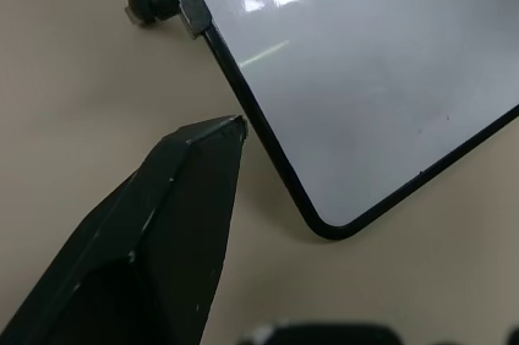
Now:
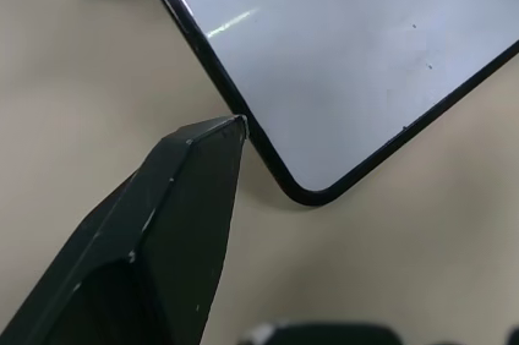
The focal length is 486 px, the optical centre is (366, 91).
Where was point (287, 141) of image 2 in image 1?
[314, 179]
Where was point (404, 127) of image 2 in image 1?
[421, 172]
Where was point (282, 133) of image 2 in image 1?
[310, 172]
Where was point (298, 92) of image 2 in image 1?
[326, 136]
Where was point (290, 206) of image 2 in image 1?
[312, 238]
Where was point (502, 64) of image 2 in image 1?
[517, 115]
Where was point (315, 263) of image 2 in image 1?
[333, 292]
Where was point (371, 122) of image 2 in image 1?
[391, 165]
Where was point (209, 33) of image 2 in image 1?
[252, 81]
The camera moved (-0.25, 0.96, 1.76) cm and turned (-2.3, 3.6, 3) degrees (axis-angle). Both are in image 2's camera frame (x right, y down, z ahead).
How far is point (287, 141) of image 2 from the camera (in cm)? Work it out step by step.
Match in image 1: (314, 179)
Lens distortion: small
With the camera's turn undone = (314, 179) rotated by (2.3, -3.6, -3) degrees = (288, 163)
Parallax in y = 163 - 141 = 22 px
Pixels from centre = 163 - 91 = 72 px
Depth = (focal length * move down - pixels from centre * move ahead) / parallax = (486 * 0.96 - 72 * 1.76) / 22 = (466.56 - 126.72) / 22 = 339.84 / 22 = 15.4 cm
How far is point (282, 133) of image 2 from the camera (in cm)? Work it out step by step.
Match in image 1: (310, 172)
Lens distortion: small
With the camera's turn undone = (310, 172) rotated by (2.3, -3.6, -3) degrees = (283, 156)
Parallax in y = 156 - 133 = 23 px
Pixels from centre = 156 - 91 = 65 px
Depth = (focal length * move down - pixels from centre * move ahead) / parallax = (486 * 0.96 - 65 * 1.76) / 23 = (466.56 - 114.4) / 23 = 352.16 / 23 = 15.3 cm
